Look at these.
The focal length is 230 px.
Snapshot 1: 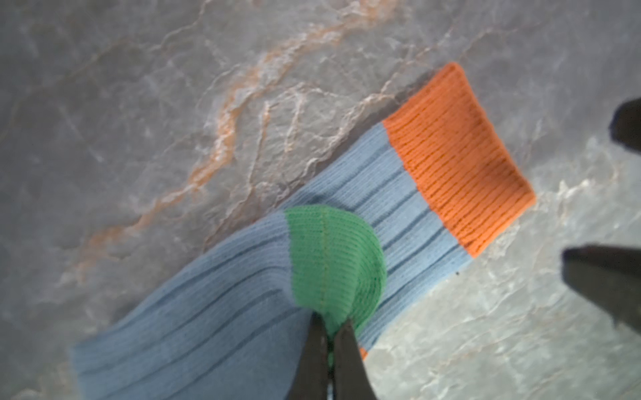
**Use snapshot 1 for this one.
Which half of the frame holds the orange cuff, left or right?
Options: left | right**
right

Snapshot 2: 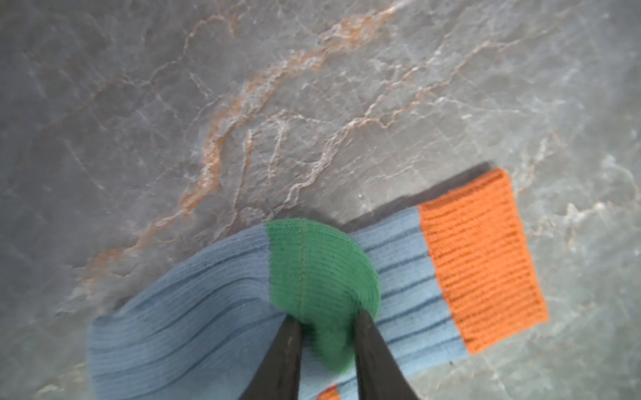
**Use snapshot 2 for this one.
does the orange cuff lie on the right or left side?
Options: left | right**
right

